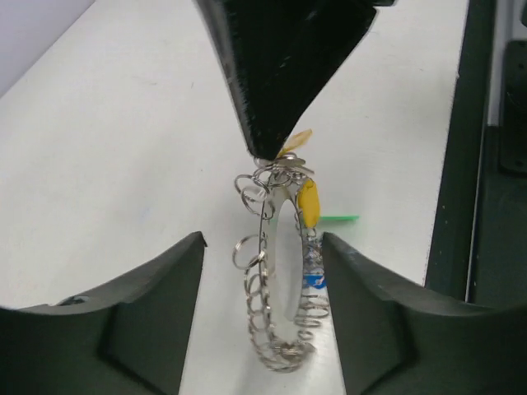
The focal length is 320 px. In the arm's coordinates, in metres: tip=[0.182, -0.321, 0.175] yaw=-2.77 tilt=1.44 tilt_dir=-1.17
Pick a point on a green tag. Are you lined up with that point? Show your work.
Green tag: at (339, 218)
Spot straight below the gripper: (300, 316)
Offset right in the picture ≈ 0.044 m
Offset up in the picture ≈ 0.093 m
Picture right, in the arm's axes = (cos(yaw), sin(yaw)) = (cos(-2.77), sin(-2.77)) = (-0.932, -0.363)
Picture up, in the arm's axes = (-sin(yaw), cos(yaw)) = (0.363, -0.932)
Move = offset right · picture right + offset up · picture up = 0.044 · (-0.932, -0.363) + 0.093 · (0.363, -0.932) = (-0.007, -0.103) m
New position = tip + move = (0.182, -0.321) + (-0.007, -0.103) = (0.175, -0.424) m
Length of the move = √((-0.007)² + (-0.103)²) = 0.103 m
Lined up (within 0.02 m)? 0.103 ≥ 0.02, so no
